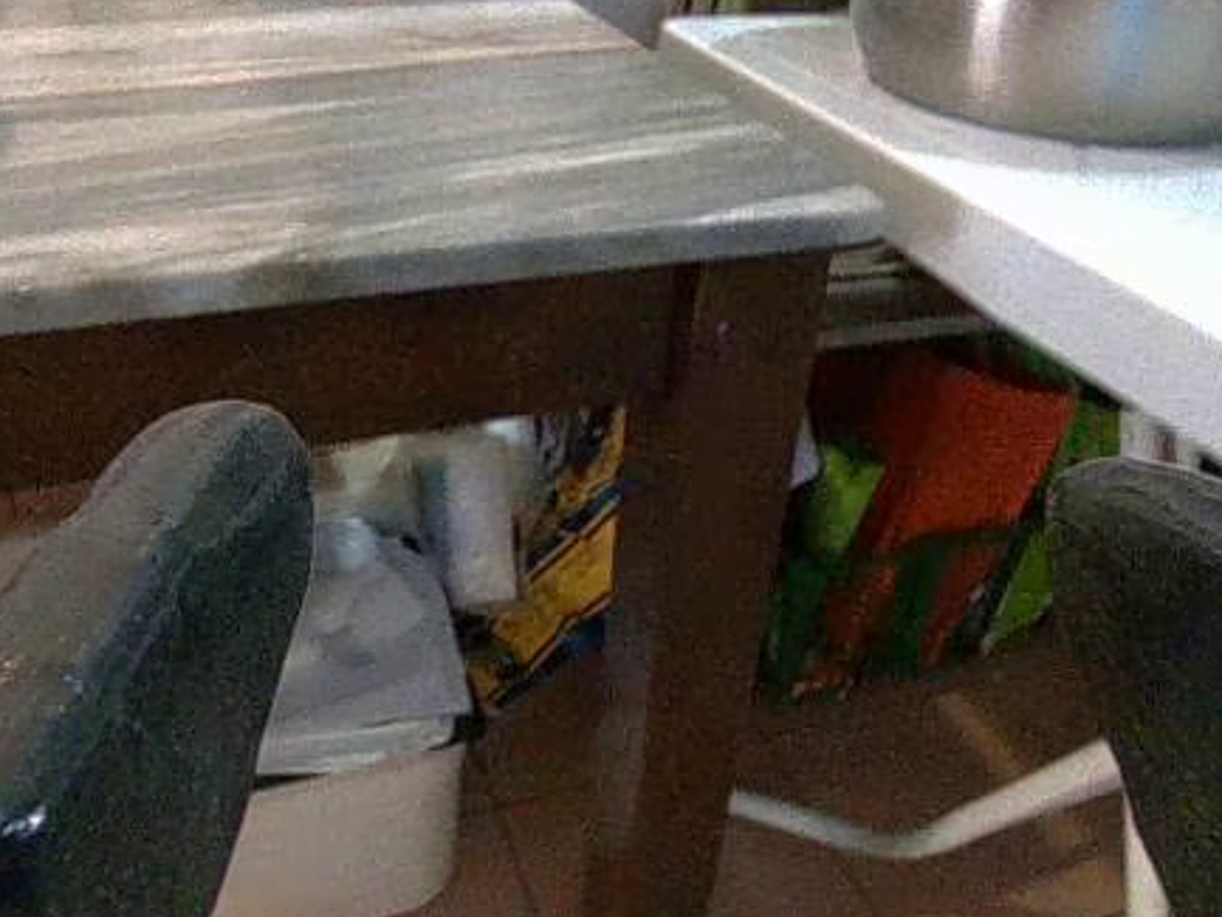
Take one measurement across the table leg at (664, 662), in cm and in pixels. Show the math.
Real span ~ 7.7 cm
Edges: (607, 652), (751, 678)
Span in pixels = sqrt((751 - 607)**2 + (678 - 652)**2) = 146 px
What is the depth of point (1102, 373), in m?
0.443
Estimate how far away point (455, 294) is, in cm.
39.0
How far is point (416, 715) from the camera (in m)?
0.803
